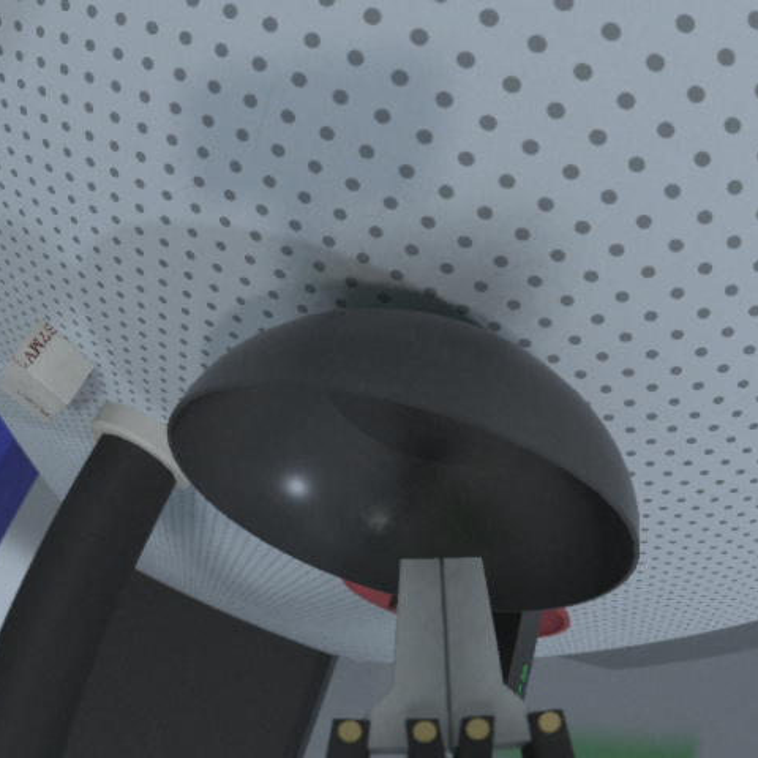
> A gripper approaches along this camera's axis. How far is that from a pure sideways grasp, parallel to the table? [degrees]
around 36°
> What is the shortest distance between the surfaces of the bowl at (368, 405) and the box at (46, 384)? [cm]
around 13.4 centimetres
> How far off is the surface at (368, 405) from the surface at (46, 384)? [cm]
around 20.2 centimetres
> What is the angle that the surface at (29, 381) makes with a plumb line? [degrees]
around 89°
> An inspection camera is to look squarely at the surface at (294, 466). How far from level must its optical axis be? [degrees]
around 36°
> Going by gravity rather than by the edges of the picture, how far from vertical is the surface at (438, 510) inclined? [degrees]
around 41°
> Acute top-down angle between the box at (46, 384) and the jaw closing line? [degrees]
around 38°
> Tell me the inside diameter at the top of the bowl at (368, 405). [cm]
around 17.2 centimetres
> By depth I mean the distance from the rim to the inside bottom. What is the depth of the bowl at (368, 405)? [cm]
around 6.2 centimetres
